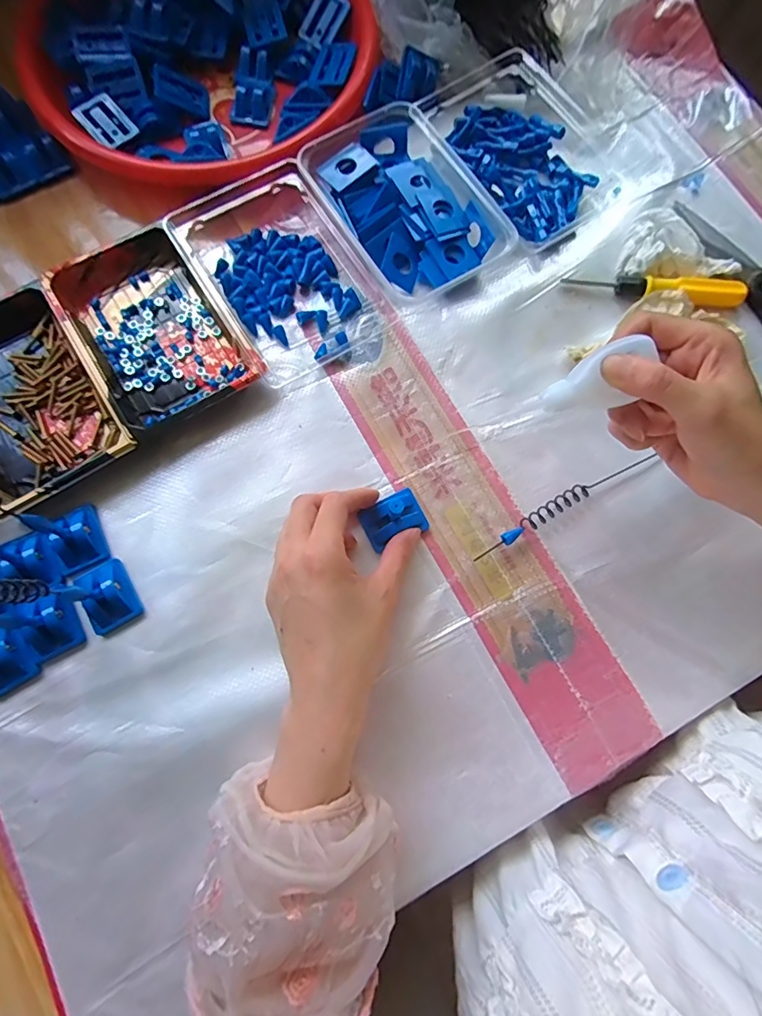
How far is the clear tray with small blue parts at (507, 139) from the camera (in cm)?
42.2
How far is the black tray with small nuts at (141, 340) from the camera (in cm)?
38.1
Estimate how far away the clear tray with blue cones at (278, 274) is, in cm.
39.0
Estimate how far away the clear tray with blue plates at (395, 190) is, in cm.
40.2
